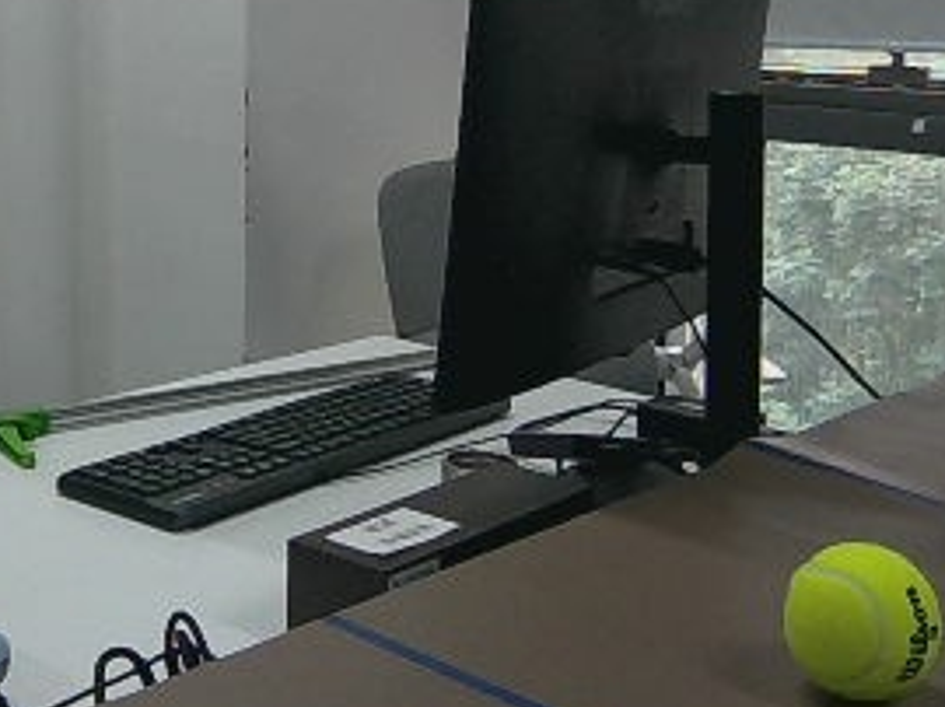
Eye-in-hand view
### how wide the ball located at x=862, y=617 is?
Approximately 6.6 cm.

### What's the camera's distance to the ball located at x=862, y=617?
Approximately 70.5 cm.

